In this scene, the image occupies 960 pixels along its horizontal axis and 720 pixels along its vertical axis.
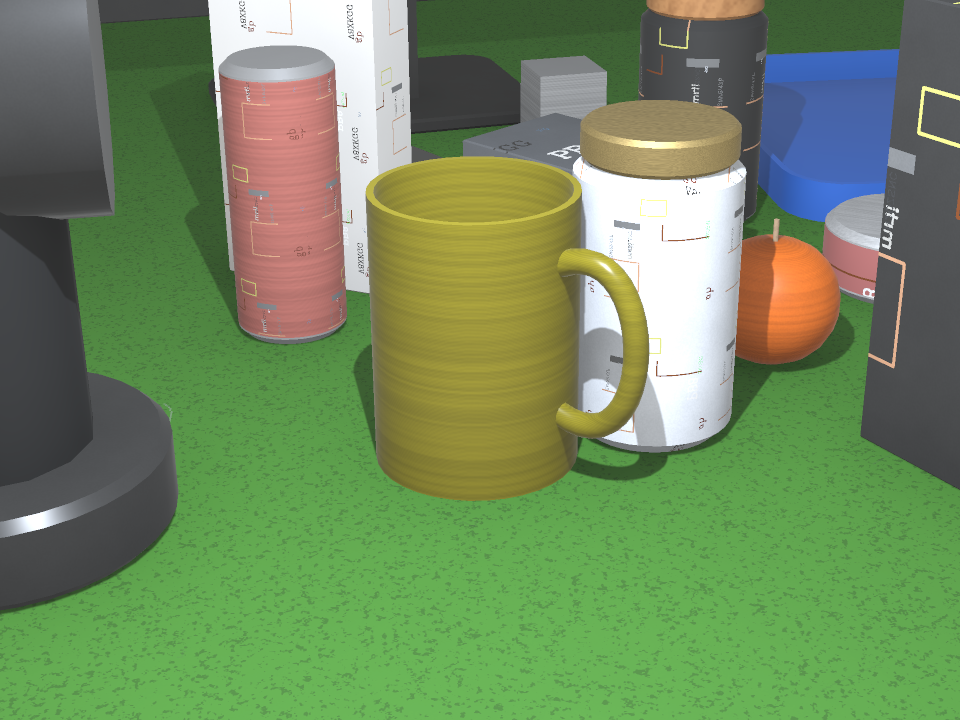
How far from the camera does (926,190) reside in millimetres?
604

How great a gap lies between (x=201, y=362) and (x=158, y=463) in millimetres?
161

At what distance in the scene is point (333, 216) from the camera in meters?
0.746

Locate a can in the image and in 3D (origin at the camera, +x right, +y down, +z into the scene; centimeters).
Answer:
(284, 192), at (-8.9, -7.7, 72.6)

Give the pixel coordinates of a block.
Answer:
(561, 87)

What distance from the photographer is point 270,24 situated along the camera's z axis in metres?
0.780

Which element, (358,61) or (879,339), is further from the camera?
(358,61)

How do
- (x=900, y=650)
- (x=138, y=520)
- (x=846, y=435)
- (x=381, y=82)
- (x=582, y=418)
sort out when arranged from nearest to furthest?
1. (x=900, y=650)
2. (x=138, y=520)
3. (x=582, y=418)
4. (x=846, y=435)
5. (x=381, y=82)

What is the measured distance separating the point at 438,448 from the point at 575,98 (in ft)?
1.593

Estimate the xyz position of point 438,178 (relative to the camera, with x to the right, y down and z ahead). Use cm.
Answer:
(-1.7, -7.4, 64.9)

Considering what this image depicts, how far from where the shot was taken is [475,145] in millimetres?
831

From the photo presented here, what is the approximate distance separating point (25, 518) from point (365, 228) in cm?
30.1

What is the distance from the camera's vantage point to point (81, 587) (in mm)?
567

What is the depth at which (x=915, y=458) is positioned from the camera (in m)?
0.643

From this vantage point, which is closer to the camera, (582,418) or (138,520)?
(138,520)

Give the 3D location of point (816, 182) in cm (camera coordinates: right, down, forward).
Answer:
(19.2, -10.1, 90.5)

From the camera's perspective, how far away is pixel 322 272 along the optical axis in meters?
0.750

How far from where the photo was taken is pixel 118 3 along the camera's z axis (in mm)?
1068

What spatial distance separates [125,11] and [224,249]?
0.907 ft
